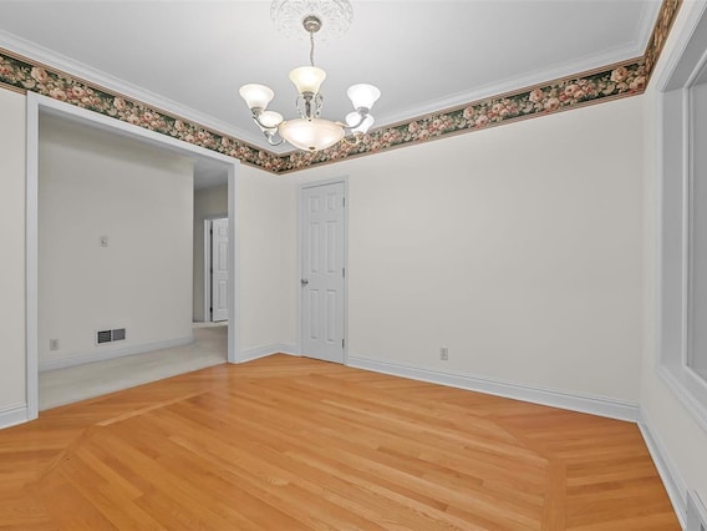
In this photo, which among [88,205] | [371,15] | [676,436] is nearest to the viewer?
[676,436]

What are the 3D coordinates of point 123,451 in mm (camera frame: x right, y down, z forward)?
(-1424, 1154, 2335)

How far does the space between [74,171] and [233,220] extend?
191 centimetres

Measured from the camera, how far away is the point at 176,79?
3.24m

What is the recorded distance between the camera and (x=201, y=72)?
10.3 ft

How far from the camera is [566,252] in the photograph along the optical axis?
308 cm

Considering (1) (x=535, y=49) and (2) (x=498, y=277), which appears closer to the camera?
(1) (x=535, y=49)

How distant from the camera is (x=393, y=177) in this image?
401 cm

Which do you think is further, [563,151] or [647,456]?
[563,151]

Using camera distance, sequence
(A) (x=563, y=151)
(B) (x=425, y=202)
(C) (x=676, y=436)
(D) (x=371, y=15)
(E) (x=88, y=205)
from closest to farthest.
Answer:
(C) (x=676, y=436) < (D) (x=371, y=15) < (A) (x=563, y=151) < (B) (x=425, y=202) < (E) (x=88, y=205)

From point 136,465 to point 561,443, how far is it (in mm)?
2646

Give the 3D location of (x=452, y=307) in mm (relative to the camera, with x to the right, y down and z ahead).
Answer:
(951, 401, 3654)

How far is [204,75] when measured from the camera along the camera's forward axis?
3.18m

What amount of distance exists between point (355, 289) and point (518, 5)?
2.88 metres

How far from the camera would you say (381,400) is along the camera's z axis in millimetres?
3251

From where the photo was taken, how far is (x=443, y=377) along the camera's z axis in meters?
3.68

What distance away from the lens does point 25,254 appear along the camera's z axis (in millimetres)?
2798

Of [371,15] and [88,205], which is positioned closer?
[371,15]

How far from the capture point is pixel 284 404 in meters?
3.17

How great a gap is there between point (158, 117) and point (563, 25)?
3.48m

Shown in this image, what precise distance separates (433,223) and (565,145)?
1.27 m

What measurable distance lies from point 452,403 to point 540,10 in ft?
9.52

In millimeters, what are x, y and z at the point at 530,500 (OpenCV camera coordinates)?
(885, 1171, 1901)
